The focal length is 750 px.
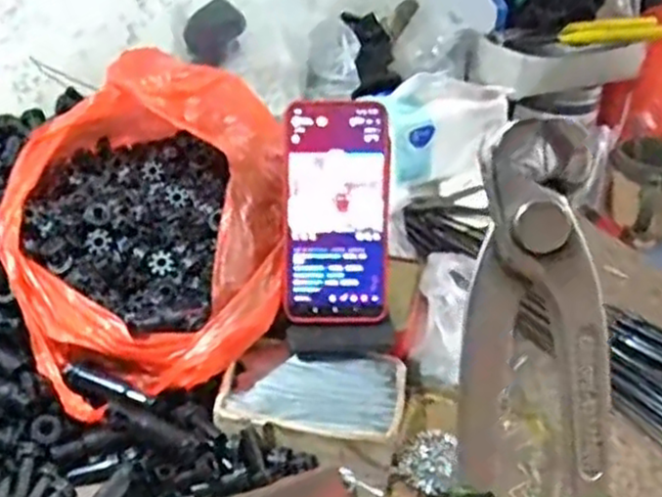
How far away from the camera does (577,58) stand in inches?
35.43

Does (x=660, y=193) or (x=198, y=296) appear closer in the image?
(x=198, y=296)

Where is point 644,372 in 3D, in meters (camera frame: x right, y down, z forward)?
(0.252, 0.100, 0.618)

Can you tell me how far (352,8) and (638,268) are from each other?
0.46m

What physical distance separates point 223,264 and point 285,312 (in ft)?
0.21

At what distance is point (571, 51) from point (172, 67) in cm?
49.8

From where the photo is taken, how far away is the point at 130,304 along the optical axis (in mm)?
544

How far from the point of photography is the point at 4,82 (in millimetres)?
769

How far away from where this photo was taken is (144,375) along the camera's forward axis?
0.52 metres

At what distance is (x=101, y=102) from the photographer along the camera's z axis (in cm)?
60.6

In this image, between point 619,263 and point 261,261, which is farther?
point 619,263

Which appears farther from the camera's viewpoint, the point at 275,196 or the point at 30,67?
the point at 30,67

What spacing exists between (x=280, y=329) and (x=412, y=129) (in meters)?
0.31

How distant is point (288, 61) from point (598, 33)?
36.3 cm

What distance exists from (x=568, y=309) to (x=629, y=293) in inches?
23.80

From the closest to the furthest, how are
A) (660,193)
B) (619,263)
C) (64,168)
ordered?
(64,168) → (619,263) → (660,193)

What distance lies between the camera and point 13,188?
1.811ft

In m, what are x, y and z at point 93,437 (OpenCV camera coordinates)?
(-0.161, 0.129, 0.500)

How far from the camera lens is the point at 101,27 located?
2.600ft

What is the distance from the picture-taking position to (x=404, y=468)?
20.25 inches

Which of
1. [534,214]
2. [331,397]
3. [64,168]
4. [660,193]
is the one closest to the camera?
[534,214]

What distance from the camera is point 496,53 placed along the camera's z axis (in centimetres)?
85.5

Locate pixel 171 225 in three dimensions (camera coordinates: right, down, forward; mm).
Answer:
(-124, -18, 577)
